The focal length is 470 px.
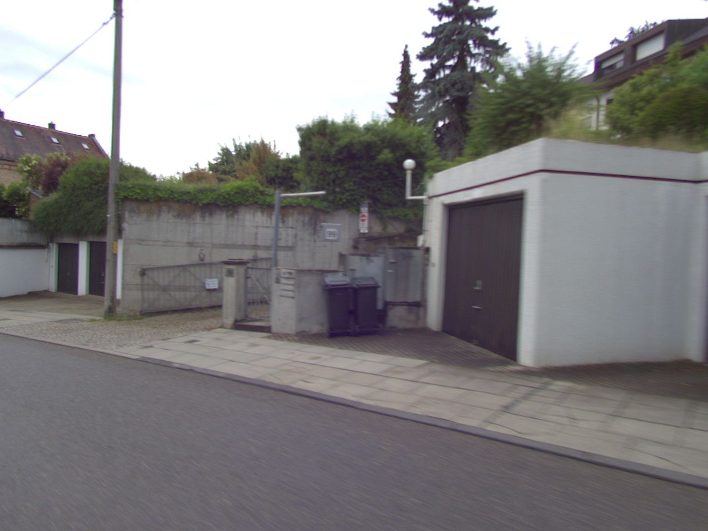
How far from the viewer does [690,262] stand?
6646 mm

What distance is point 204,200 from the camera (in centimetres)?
1195

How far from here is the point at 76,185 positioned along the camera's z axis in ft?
63.3

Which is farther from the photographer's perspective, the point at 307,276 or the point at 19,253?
the point at 19,253

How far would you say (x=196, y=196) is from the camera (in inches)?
471

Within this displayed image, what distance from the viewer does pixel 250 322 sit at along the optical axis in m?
9.12

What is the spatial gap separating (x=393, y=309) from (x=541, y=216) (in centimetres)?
352

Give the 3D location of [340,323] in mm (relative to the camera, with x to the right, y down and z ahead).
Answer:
(-238, 969, 8196)

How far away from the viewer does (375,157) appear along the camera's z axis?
12.9 m

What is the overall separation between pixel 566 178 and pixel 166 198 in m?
9.43

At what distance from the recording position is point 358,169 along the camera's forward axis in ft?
42.3

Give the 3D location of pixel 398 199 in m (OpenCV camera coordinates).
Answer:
(1.27, -1.82, 13.57)

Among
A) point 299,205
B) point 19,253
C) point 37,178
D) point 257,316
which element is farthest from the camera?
point 37,178

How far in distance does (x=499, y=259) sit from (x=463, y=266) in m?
1.11

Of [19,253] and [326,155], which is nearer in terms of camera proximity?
[326,155]

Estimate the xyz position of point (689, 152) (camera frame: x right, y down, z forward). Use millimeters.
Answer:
(4387, -1442, 6588)

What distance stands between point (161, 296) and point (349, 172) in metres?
5.94

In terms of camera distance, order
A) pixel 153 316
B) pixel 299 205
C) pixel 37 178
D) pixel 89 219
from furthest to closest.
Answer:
pixel 37 178
pixel 89 219
pixel 299 205
pixel 153 316

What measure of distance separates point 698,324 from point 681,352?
1.43 feet

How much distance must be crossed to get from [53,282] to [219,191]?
15285 millimetres

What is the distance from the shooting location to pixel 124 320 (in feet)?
36.3

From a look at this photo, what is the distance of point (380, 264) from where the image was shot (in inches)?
347

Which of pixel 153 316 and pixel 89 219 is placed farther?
pixel 89 219
